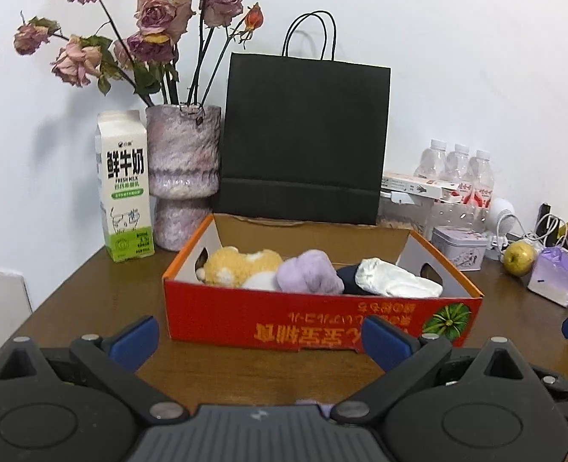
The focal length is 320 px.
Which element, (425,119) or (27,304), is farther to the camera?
(27,304)

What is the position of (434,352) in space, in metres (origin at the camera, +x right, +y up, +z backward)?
(0.047, -0.037, -0.084)

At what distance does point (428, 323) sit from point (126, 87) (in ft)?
2.06

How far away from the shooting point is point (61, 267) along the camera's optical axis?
2.052 feet

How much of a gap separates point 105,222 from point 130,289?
0.416 ft

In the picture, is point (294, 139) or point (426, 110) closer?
point (294, 139)

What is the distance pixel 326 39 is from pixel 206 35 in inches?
8.75

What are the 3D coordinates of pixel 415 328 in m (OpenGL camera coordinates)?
(0.133, -0.097, -0.290)

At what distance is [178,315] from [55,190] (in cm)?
52.3

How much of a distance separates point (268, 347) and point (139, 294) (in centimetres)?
18.8

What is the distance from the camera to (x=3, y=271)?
615 millimetres

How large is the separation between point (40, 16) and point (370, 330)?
2.766 ft

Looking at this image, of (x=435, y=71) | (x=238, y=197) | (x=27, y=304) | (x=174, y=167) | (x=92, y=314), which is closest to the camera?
(x=92, y=314)

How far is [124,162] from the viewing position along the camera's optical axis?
416mm

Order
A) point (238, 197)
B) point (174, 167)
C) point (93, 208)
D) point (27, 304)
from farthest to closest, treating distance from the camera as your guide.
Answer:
point (27, 304)
point (93, 208)
point (238, 197)
point (174, 167)

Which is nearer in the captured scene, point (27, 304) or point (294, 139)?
point (294, 139)

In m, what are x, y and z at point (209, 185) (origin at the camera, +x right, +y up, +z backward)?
(-0.115, 0.071, -0.485)

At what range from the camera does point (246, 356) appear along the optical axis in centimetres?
28.7

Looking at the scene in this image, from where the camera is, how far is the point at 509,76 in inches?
21.23

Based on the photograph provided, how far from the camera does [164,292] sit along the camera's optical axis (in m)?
0.27

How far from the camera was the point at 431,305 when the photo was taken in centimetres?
28.0

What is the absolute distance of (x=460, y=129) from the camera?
0.58m

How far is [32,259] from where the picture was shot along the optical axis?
2.013 ft
